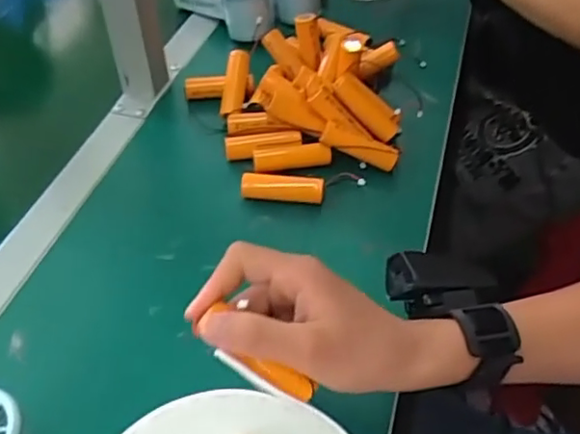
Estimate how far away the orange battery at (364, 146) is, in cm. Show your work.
Edge pixels: (323, 129), (397, 162)
True size ≈ 7.4 cm
Size in pixels = √((397 - 323)² + (162 - 129)²) = 81 px
Focal length ≈ 600 px
Distance from the camera = focal length × true size / size in pixels = 600 × 7.4 / 81 = 54.8 cm
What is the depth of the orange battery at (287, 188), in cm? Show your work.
Edge pixels: (240, 185), (324, 191)
True size ≈ 7.4 cm
Size in pixels = √((324 - 240)² + (191 - 185)²) = 84 px
Distance from the camera = focal length × true size / size in pixels = 600 × 7.4 / 84 = 52.9 cm
